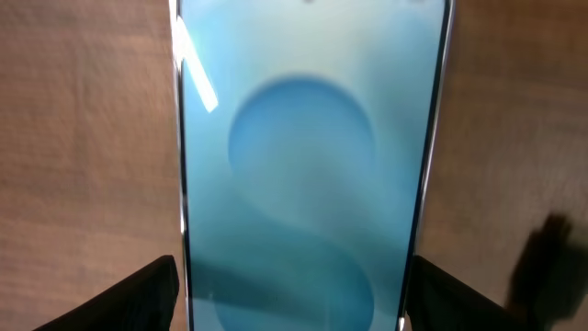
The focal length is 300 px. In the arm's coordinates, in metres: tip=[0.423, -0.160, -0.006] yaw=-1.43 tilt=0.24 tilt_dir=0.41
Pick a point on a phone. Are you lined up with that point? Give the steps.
Phone: pixel (309, 74)
Going straight down, the gripper lands at: (291, 272)
Offset right in the picture ≈ 0.004 m
Offset up in the picture ≈ 0.060 m
Picture right, in the arm's axes = (cos(yaw), sin(yaw)) = (cos(-1.43), sin(-1.43)) = (0.140, -0.990)
Picture up, in the arm's axes = (-sin(yaw), cos(yaw)) = (0.990, 0.140)
Move = offset right × picture right + offset up × picture up = 0.004 × (0.140, -0.990) + 0.060 × (0.990, 0.140) = (0.060, 0.004) m
Goal = tip + move = (0.423, -0.160) + (0.060, 0.004) = (0.483, -0.156) m
Length of the move = √(0.060² + 0.004²) = 0.060 m
Lined up (within 0.02 m)? 0.060 ≥ 0.02, so no
